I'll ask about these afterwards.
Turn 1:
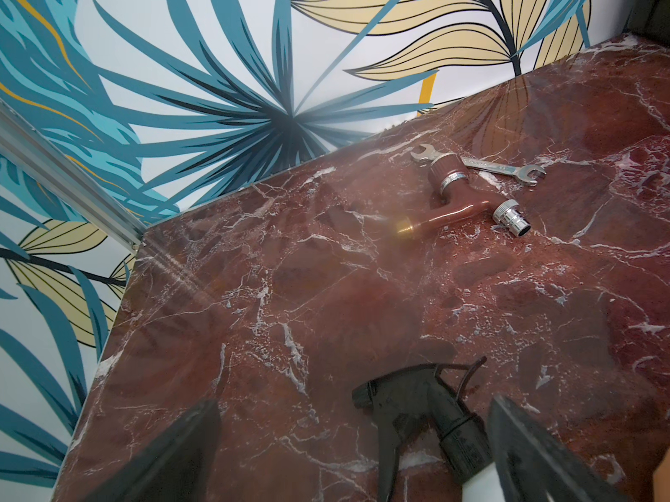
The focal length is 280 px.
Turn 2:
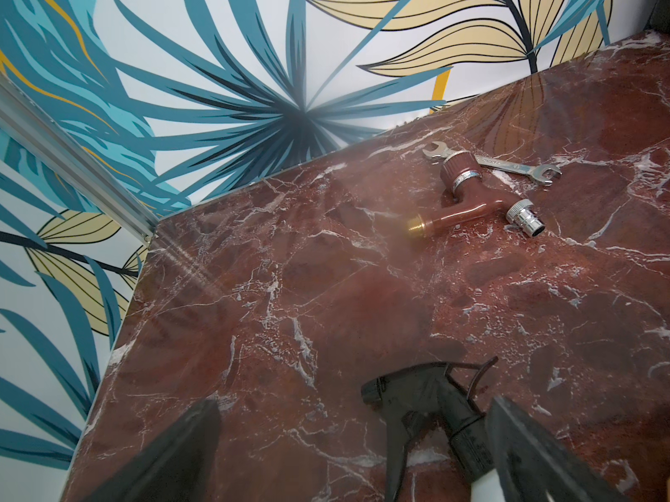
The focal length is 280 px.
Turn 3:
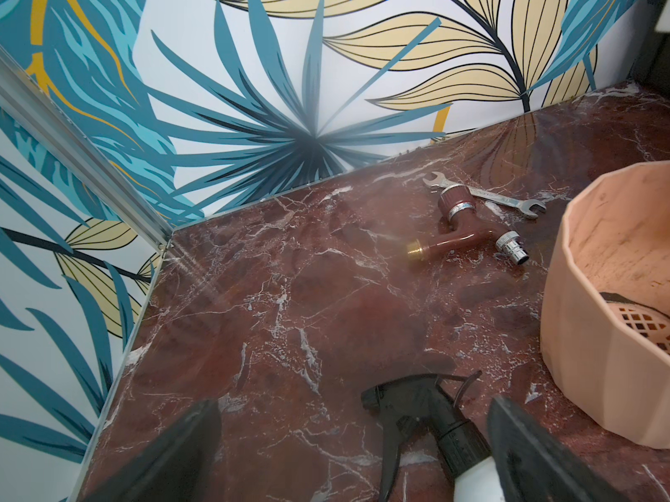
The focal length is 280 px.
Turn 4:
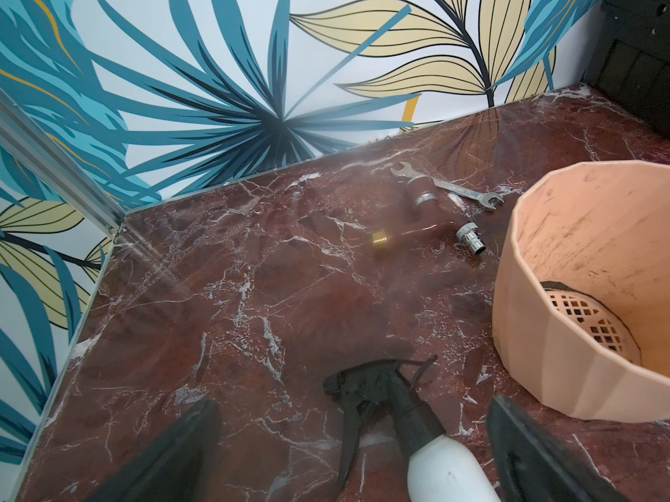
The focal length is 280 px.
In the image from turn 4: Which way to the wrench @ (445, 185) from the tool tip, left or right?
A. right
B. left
A.
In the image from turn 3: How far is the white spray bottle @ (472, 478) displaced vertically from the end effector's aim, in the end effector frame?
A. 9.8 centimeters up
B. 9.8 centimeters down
B.
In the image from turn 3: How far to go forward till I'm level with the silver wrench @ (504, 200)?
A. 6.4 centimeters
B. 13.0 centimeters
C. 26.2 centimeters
C.
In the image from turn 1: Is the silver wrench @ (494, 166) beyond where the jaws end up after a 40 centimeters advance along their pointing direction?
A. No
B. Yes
A.
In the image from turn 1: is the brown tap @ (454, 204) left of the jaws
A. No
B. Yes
A.
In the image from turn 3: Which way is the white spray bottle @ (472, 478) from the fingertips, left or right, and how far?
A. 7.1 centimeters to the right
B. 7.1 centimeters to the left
A.
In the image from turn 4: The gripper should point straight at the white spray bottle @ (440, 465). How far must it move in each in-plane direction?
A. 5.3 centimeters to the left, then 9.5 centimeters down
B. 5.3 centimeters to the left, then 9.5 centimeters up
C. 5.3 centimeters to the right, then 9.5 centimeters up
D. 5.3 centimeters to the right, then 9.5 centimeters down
D.
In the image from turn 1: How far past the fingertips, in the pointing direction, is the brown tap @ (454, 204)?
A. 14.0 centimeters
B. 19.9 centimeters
B.
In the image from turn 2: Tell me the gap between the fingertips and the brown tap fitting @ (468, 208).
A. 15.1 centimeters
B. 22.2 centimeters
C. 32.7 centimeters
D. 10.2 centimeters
B.
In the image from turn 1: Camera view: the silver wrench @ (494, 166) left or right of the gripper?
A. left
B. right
B.
